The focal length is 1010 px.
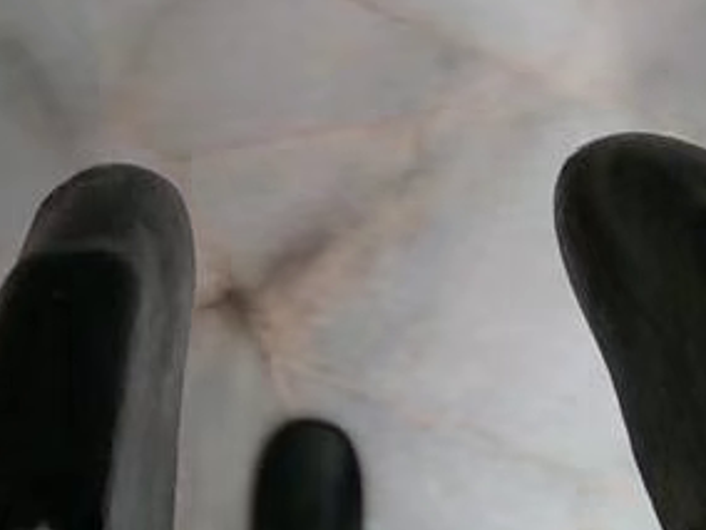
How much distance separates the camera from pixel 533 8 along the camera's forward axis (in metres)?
0.674

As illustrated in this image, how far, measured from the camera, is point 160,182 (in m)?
0.104

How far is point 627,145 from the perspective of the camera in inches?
4.01

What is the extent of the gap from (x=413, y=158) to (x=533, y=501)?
23.1 cm

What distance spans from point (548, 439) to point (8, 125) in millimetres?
404

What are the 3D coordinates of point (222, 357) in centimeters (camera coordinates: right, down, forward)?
(-8.5, 5.8, 65.2)

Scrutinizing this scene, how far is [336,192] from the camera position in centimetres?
66.1

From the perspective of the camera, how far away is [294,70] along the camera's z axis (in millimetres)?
661

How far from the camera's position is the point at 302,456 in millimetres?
646

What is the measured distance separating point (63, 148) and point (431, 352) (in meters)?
0.273

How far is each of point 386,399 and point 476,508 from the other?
8.8 cm

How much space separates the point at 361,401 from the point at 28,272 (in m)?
0.595

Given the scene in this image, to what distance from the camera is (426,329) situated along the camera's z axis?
664 millimetres

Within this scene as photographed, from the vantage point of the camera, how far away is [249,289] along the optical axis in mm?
654

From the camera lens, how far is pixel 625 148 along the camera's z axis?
0.323 ft

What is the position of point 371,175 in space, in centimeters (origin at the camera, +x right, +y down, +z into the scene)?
(1.1, -5.9, 66.4)

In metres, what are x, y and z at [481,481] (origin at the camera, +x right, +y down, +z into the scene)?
(0.079, 0.136, 0.665)
